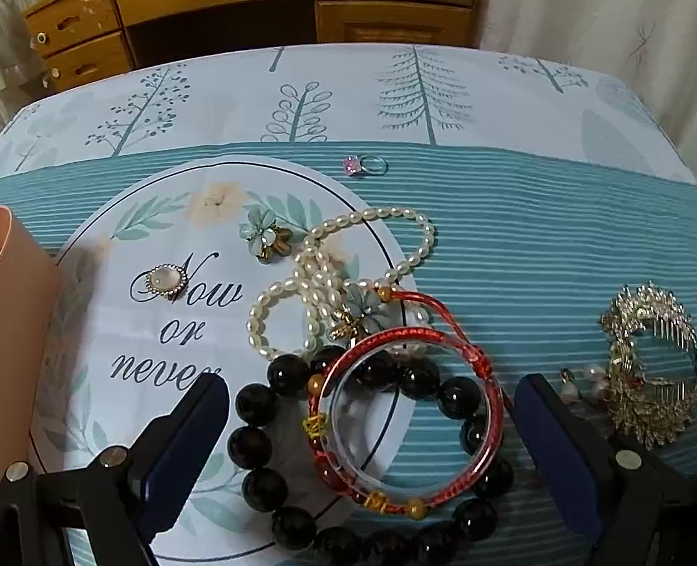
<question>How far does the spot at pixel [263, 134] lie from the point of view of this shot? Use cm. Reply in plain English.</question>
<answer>The depth of the spot at pixel [263, 134] is 21.4cm.</answer>
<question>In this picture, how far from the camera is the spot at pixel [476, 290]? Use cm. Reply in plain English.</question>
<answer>The estimated depth of the spot at pixel [476, 290] from the camera is 15.5cm.</answer>
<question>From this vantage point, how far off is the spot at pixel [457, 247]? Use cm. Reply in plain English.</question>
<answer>The depth of the spot at pixel [457, 247] is 16.7cm.</answer>
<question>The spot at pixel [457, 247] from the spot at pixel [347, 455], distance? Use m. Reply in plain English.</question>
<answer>A straight line from the spot at pixel [457, 247] to the spot at pixel [347, 455] would be 0.100m long.</answer>
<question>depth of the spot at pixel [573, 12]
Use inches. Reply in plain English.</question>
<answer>Looking through the camera, the spot at pixel [573, 12] is about 13.3in away.</answer>
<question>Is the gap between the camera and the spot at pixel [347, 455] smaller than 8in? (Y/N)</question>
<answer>Y.</answer>
